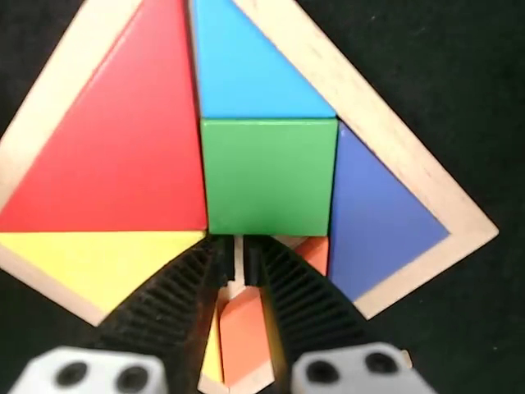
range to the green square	11.8 cm.
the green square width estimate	4.0 cm.
